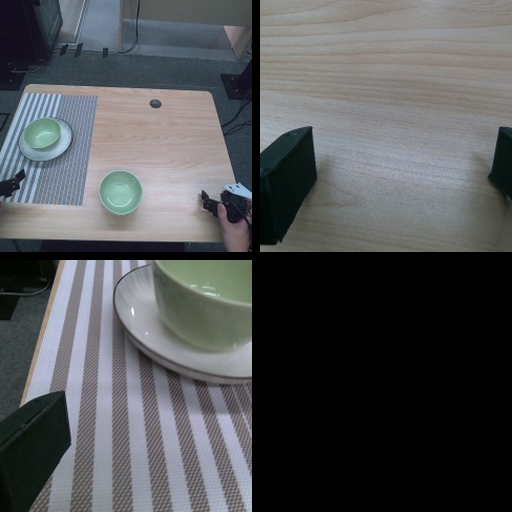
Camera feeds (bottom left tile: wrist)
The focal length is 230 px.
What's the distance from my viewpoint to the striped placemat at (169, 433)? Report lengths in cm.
15.8 cm
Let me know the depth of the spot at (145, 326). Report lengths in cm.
21.7 cm
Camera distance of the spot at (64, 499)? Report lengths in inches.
5.2 in
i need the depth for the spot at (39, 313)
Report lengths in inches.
50.2 in
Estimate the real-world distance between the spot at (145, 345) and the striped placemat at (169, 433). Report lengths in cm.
6.5 cm
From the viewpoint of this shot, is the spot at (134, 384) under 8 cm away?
No
